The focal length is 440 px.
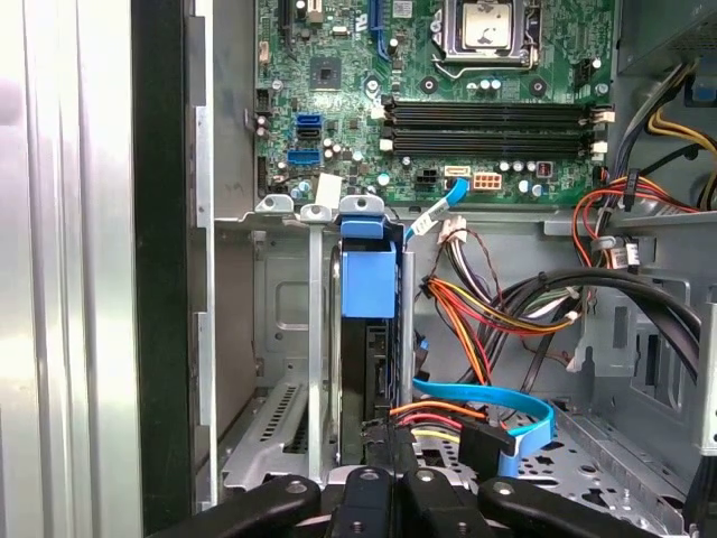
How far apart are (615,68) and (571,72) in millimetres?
37

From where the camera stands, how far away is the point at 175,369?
0.536ft

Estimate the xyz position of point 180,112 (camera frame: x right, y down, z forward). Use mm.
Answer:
(-63, -58, 157)

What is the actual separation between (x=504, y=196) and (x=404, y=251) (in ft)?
0.514

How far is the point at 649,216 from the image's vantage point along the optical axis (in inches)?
9.97

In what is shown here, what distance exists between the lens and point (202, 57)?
0.161 metres

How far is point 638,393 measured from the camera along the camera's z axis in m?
0.271

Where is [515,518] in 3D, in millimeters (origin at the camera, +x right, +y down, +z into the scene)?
(37, 57, 102)

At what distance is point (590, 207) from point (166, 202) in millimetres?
282

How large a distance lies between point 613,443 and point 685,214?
149mm

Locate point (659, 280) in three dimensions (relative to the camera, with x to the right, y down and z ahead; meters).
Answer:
(0.173, 0.004, 0.251)

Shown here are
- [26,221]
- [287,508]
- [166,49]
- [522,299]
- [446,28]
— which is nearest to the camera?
[287,508]

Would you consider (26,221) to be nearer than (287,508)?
No

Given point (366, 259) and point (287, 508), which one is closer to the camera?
point (287, 508)

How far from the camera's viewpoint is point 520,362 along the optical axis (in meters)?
0.331

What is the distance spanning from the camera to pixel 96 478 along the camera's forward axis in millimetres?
349

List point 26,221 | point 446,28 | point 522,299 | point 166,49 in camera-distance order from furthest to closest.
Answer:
point 26,221
point 446,28
point 522,299
point 166,49

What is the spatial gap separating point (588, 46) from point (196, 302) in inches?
12.19

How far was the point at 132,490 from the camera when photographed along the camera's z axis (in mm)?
350

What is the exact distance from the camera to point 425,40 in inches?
12.06

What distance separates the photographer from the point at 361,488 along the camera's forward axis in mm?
108

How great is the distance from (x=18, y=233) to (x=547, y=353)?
1.357 feet

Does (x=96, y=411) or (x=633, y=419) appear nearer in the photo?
(x=633, y=419)
